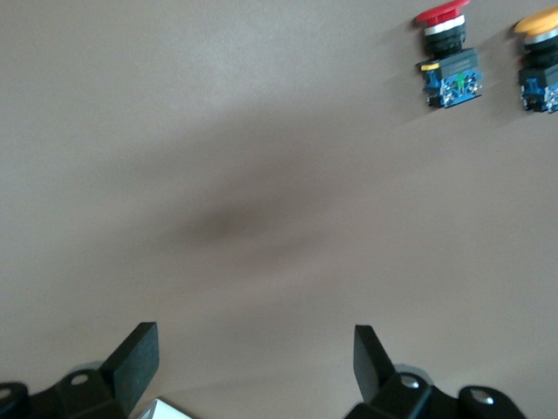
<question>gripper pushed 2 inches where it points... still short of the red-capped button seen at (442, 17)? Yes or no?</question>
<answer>Yes</answer>
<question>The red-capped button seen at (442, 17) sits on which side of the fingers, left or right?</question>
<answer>right</answer>
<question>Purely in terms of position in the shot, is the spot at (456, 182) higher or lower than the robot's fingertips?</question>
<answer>Higher</answer>
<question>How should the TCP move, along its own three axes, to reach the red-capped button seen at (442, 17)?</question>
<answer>5.5 inches right, 7.9 inches up and 4.9 inches forward</answer>
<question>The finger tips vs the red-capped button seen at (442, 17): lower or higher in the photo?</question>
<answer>Lower</answer>
